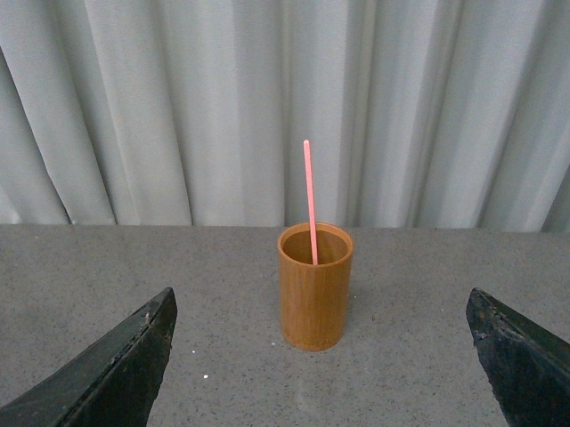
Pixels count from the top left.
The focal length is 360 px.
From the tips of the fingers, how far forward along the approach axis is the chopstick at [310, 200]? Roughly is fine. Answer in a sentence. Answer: To be level with the chopstick at [310, 200], the gripper must still advance 29 cm.
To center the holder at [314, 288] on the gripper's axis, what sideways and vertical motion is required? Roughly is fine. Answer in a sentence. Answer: To line the gripper up with the holder at [314, 288] in its own frame, it should move 2 cm right and 17 cm down.
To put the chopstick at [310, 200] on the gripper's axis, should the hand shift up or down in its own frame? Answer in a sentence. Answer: For pointing at the chopstick at [310, 200], the required vertical shift in the end effector's frame is down.
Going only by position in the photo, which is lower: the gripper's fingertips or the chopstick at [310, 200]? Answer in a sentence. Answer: In the photo, the gripper's fingertips appear lower than the chopstick at [310, 200].
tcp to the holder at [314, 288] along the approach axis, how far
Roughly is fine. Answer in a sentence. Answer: The forward distance from the fingertips along the gripper's pointing direction to the holder at [314, 288] is 20 cm.
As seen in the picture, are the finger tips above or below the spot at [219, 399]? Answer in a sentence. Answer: The finger tips appear above the spot at [219, 399] in the picture.
